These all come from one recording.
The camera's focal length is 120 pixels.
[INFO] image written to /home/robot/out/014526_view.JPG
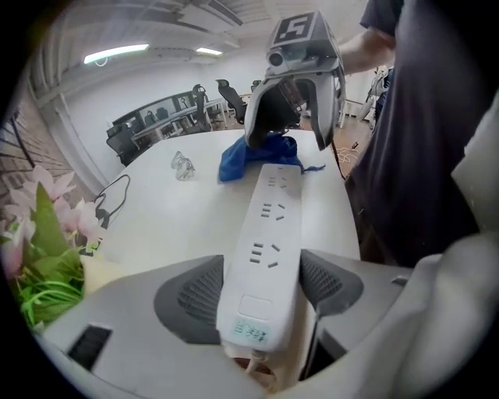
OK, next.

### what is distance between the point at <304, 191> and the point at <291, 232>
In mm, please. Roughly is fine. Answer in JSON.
{"result_mm": 81}

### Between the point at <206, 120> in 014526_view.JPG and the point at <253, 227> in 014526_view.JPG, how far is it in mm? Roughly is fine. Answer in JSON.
{"result_mm": 2146}

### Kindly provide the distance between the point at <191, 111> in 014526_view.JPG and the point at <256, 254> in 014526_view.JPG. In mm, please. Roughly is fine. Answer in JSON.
{"result_mm": 2868}

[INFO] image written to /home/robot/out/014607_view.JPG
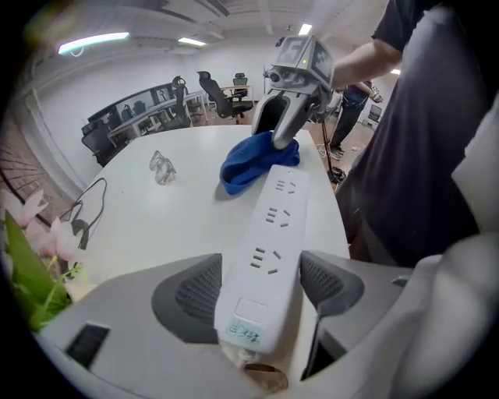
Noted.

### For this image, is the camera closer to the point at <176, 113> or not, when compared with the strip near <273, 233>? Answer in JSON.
{"result": false}

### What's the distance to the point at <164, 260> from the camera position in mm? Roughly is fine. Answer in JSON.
{"result_mm": 108}

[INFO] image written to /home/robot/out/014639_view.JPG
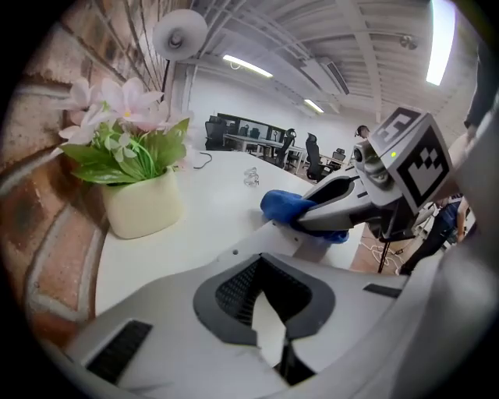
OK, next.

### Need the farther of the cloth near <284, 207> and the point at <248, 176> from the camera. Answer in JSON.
{"result": "point at <248, 176>"}

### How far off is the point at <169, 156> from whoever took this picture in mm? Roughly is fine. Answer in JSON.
{"result_mm": 140}

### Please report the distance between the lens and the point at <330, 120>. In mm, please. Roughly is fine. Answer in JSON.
{"result_mm": 3888}

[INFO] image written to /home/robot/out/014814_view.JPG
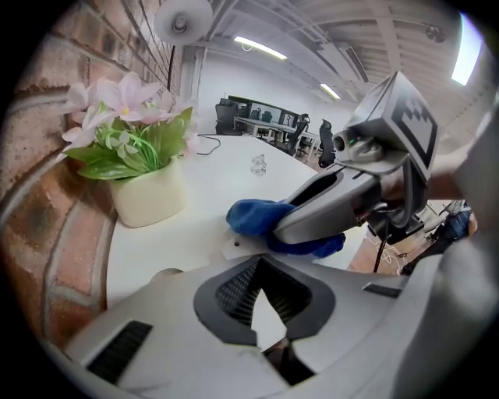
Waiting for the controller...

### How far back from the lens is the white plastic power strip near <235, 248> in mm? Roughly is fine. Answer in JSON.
{"result_mm": 148}

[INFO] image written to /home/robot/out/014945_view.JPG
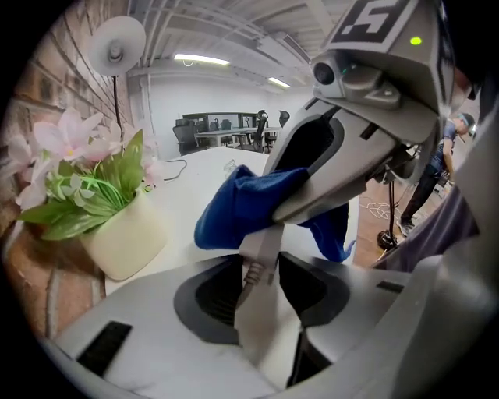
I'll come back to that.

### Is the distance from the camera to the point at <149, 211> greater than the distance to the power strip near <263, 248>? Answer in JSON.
{"result": true}

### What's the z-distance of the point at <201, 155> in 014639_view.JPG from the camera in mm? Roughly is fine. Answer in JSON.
{"result_mm": 545}

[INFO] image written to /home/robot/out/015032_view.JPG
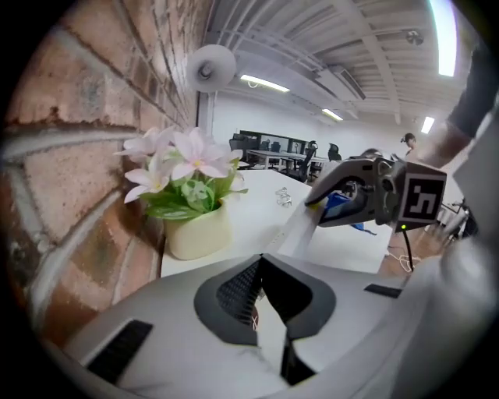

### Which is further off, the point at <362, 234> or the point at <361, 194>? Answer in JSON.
{"result": "point at <362, 234>"}

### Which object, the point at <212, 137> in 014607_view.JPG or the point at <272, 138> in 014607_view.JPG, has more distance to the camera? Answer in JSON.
{"result": "point at <212, 137> in 014607_view.JPG"}

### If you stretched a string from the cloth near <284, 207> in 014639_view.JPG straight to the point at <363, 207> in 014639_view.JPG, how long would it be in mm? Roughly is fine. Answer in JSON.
{"result_mm": 96}

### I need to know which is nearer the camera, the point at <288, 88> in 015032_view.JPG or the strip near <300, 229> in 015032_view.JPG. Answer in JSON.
{"result": "strip near <300, 229> in 015032_view.JPG"}

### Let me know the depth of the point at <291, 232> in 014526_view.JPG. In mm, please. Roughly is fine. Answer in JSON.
{"result_mm": 109}

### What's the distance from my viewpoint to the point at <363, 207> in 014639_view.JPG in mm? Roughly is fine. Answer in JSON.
{"result_mm": 92}

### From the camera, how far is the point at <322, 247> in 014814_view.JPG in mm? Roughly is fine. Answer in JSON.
{"result_mm": 102}

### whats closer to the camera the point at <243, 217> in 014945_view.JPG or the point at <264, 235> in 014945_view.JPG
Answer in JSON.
{"result": "point at <264, 235> in 014945_view.JPG"}

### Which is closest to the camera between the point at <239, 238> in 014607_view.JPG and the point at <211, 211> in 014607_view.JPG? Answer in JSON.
{"result": "point at <239, 238> in 014607_view.JPG"}

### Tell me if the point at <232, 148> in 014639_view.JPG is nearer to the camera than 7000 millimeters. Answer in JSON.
{"result": true}

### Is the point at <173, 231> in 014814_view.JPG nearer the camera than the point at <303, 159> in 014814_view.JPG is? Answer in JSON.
{"result": true}

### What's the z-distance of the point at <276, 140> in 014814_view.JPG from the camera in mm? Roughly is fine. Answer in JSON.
{"result_mm": 2017}

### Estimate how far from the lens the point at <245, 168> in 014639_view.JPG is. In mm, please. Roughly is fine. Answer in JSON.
{"result_mm": 474}

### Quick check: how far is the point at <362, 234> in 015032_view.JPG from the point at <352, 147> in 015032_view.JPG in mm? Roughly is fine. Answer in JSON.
{"result_mm": 5080}

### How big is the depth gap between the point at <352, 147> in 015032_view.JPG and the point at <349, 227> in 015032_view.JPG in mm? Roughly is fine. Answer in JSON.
{"result_mm": 3308}

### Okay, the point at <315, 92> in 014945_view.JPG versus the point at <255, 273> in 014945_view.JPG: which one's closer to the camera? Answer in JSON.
{"result": "point at <255, 273> in 014945_view.JPG"}

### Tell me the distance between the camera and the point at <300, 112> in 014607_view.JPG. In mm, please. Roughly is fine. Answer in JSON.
{"result_mm": 145}

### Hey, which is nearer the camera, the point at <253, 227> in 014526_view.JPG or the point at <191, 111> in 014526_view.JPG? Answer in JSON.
{"result": "point at <253, 227> in 014526_view.JPG"}

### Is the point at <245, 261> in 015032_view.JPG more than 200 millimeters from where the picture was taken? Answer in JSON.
{"result": false}

